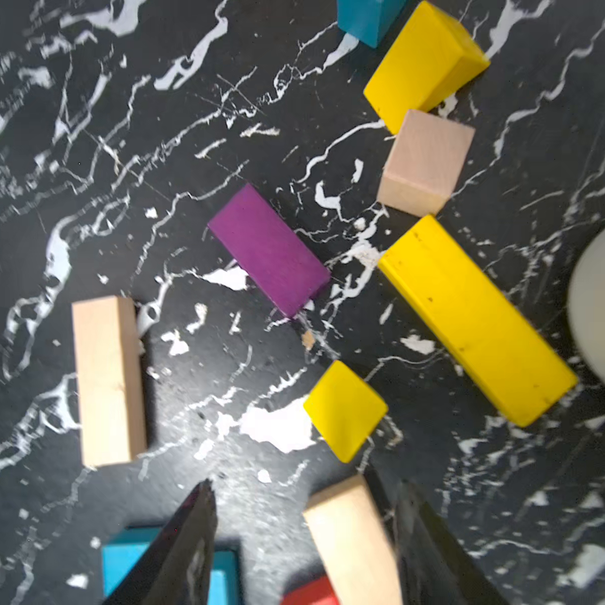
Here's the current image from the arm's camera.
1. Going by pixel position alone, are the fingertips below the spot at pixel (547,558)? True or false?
False
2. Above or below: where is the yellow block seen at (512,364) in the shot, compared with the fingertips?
Above
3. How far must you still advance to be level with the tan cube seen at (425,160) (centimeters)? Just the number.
8.5
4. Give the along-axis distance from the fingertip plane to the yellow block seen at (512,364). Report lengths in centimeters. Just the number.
5.5
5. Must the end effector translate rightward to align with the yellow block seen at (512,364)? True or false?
True
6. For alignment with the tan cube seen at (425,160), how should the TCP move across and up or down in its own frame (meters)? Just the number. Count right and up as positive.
[0.048, 0.076]
